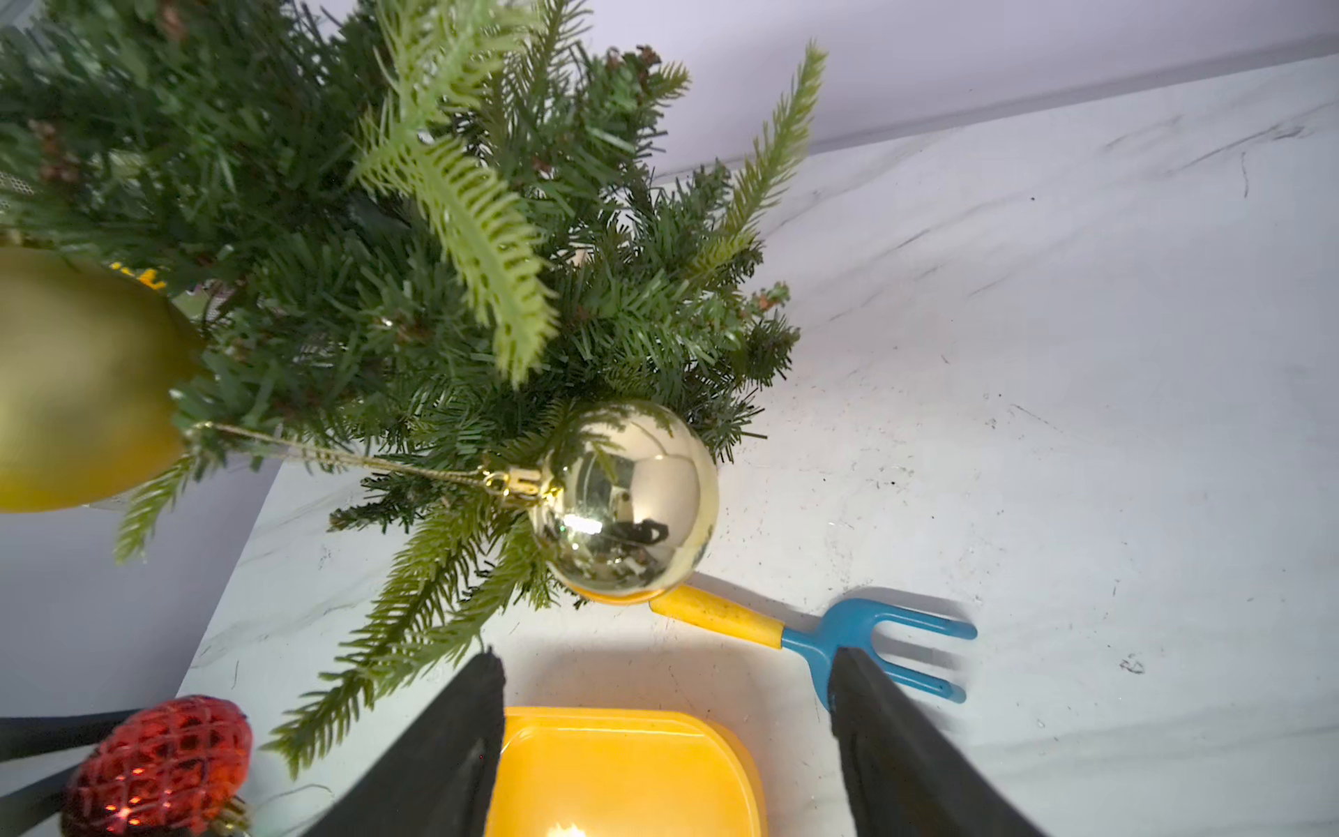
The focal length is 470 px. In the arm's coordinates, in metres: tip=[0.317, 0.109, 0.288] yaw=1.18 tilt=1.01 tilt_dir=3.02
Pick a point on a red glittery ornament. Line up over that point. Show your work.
Red glittery ornament: at (160, 777)
Going straight down, the gripper lands at: (822, 677)
Offset right in the image ≈ -0.243 m
Offset up in the image ≈ -0.036 m
Image right, in the arm's axes = (cos(yaw), sin(yaw)) = (cos(1.18), sin(1.18)) = (0.381, 0.925)
Image up, in the arm's axes = (-sin(yaw), cos(yaw)) = (-0.925, 0.381)
Move = offset right × image right + offset up × image up = -0.243 × (0.381, 0.925) + (-0.036) × (-0.925, 0.381) = (-0.059, -0.238) m
Target = tip + move = (0.317, 0.109) + (-0.059, -0.238) = (0.258, -0.129) m
Length of the move = √((-0.059)² + (-0.238)²) = 0.245 m
Already lined up (within 0.02 m)? 0.245 ≥ 0.02, so no
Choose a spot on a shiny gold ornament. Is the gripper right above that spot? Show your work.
Shiny gold ornament: at (625, 507)
Going straight down, the gripper lands at: (822, 677)
Offset right in the image ≈ -0.018 m
Offset up in the image ≈ 0.039 m
Image right, in the arm's axes = (cos(yaw), sin(yaw)) = (cos(1.18), sin(1.18)) = (0.381, 0.925)
Image up, in the arm's axes = (-sin(yaw), cos(yaw)) = (-0.925, 0.381)
Move = offset right × image right + offset up × image up = -0.018 × (0.381, 0.925) + 0.039 × (-0.925, 0.381) = (-0.043, -0.002) m
Target = tip + move = (0.317, 0.109) + (-0.043, -0.002) = (0.274, 0.107) m
Length of the move = √((-0.043)² + (-0.002)²) = 0.043 m
Lined up (within 0.02 m)? 0.043 ≥ 0.02, so no
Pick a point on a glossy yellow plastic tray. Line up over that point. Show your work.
Glossy yellow plastic tray: at (597, 771)
Going straight down, the gripper lands at: (822, 677)
Offset right in the image ≈ -0.172 m
Offset up in the image ≈ -0.059 m
Image right, in the arm's axes = (cos(yaw), sin(yaw)) = (cos(1.18), sin(1.18)) = (0.381, 0.925)
Image up, in the arm's axes = (-sin(yaw), cos(yaw)) = (-0.925, 0.381)
Move = offset right × image right + offset up × image up = -0.172 × (0.381, 0.925) + (-0.059) × (-0.925, 0.381) = (-0.011, -0.182) m
Target = tip + move = (0.317, 0.109) + (-0.011, -0.182) = (0.306, -0.073) m
Length of the move = √((-0.011)² + (-0.182)²) = 0.182 m
Already lined up (within 0.02 m)? 0.182 ≥ 0.02, so no
